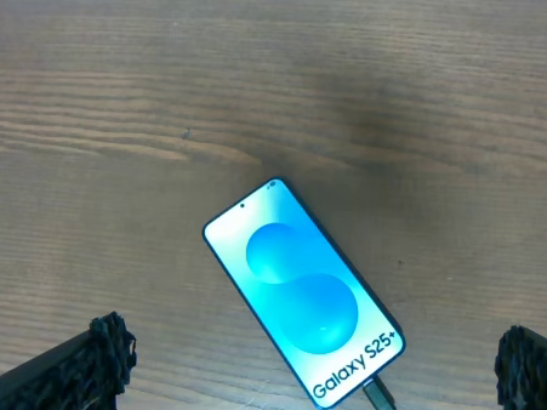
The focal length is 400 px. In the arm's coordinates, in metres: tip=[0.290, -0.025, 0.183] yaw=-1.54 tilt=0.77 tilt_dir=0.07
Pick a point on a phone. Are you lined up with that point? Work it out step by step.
Phone: at (325, 319)
Going straight down, the gripper lands at: (320, 342)
Offset right in the image: about 0.003 m
Offset up in the image: about 0.016 m
Image right, in the arm's axes = (cos(yaw), sin(yaw)) = (cos(-1.54), sin(-1.54)) = (0.031, -1.000)
Image up, in the arm's axes = (-sin(yaw), cos(yaw)) = (1.000, 0.031)
Move = offset right * image right + offset up * image up = 0.003 * (0.031, -1.000) + 0.016 * (1.000, 0.031) = (0.016, -0.003) m
New position = tip + move = (0.290, -0.025) + (0.016, -0.003) = (0.306, -0.028) m
Length of the move = sqrt(0.016^2 + (-0.003)^2) = 0.016 m
Lined up (within 0.02 m)? 0.016 < 0.02, so yes
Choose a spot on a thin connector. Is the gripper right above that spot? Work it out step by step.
Thin connector: at (376, 391)
Going straight down, the gripper lands at: (320, 342)
Offset right in the image: about 0.038 m
Offset up in the image: about -0.030 m
Image right, in the arm's axes = (cos(yaw), sin(yaw)) = (cos(-1.54), sin(-1.54)) = (0.031, -1.000)
Image up, in the arm's axes = (-sin(yaw), cos(yaw)) = (1.000, 0.031)
Move = offset right * image right + offset up * image up = 0.038 * (0.031, -1.000) + (-0.030) * (1.000, 0.031) = (-0.029, -0.039) m
New position = tip + move = (0.290, -0.025) + (-0.029, -0.039) = (0.261, -0.064) m
Length of the move = sqrt((-0.029)^2 + (-0.039)^2) = 0.049 m
Lined up (within 0.02 m)? 0.049 >= 0.02, so no
